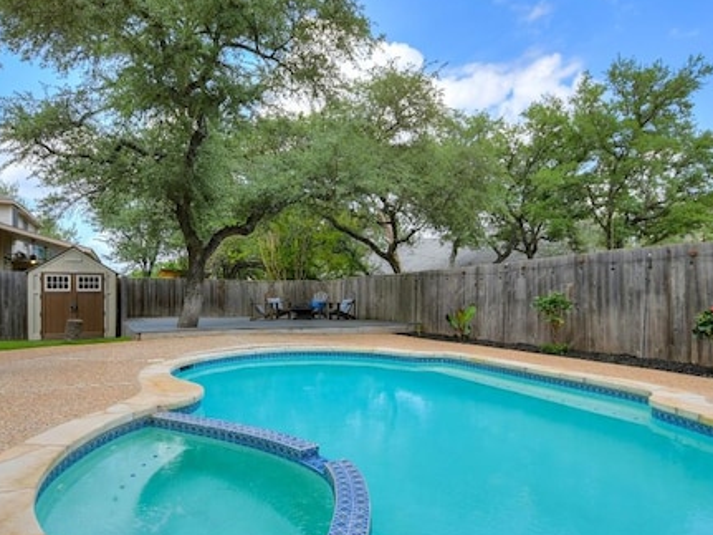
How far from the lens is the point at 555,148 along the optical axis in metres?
17.9

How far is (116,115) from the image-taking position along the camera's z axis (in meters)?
10.9

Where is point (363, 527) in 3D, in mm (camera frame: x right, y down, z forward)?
(33, 1393, 2593)

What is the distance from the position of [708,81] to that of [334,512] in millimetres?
18096

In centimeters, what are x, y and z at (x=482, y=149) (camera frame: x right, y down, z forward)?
(345, -322, 1391)

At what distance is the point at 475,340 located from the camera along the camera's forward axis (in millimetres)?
11201

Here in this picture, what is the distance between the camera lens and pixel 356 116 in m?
13.8

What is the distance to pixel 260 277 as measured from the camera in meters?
25.4

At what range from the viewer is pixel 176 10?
28.5 ft

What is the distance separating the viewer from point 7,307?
38.7 feet

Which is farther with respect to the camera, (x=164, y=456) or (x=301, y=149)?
(x=301, y=149)

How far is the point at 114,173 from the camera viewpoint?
10732 millimetres

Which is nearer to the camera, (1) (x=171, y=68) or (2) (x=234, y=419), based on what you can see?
(2) (x=234, y=419)

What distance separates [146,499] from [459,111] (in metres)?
15.7

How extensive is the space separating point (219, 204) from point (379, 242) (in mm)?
10683

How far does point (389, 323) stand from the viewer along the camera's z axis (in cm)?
1427

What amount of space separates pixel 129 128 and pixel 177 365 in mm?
6625

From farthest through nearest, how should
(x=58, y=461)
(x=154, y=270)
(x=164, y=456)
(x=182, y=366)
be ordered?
(x=154, y=270) → (x=182, y=366) → (x=164, y=456) → (x=58, y=461)

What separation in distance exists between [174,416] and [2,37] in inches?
333

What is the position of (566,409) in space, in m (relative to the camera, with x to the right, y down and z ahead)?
(2.48, 1.69, 5.86)

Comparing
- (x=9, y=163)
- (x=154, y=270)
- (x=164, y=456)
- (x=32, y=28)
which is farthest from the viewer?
(x=154, y=270)

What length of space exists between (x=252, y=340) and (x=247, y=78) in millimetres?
5513
